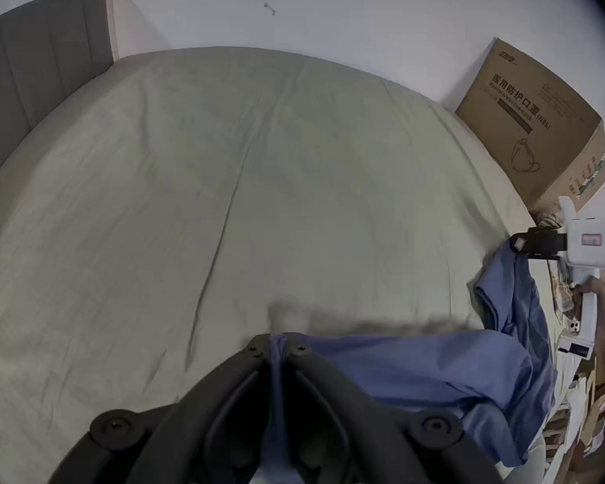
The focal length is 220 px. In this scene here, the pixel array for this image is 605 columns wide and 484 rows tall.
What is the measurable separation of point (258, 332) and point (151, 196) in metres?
0.17

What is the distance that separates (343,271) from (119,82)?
66.2 centimetres

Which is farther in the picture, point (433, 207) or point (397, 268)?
point (433, 207)

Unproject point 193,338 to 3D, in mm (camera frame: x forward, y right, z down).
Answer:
(144, -80, 72)

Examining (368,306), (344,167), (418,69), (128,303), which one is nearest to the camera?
(128,303)

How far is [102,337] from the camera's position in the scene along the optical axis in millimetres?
118

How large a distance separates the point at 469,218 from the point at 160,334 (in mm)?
454

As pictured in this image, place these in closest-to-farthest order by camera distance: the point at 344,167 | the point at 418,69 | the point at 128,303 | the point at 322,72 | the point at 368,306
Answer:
1. the point at 128,303
2. the point at 368,306
3. the point at 344,167
4. the point at 322,72
5. the point at 418,69

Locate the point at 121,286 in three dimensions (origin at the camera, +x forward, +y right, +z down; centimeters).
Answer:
(14.4, -14.9, 3.8)

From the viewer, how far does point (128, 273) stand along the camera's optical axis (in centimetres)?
15.1

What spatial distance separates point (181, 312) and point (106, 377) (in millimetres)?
86

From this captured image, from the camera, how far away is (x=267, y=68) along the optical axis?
46.3 cm

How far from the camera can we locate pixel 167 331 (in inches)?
5.52

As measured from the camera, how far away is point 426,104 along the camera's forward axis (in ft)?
2.23

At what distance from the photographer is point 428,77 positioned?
0.70 m

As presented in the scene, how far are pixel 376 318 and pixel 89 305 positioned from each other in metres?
0.25

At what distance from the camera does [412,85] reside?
2.443 feet

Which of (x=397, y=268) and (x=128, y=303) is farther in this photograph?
(x=397, y=268)

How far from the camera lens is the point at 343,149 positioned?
0.31 meters

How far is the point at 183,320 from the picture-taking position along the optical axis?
5.83 inches

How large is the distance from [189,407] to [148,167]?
0.26m

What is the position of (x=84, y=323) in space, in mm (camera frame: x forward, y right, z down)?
(117, -178, 69)

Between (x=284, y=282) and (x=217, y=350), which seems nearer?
(x=217, y=350)
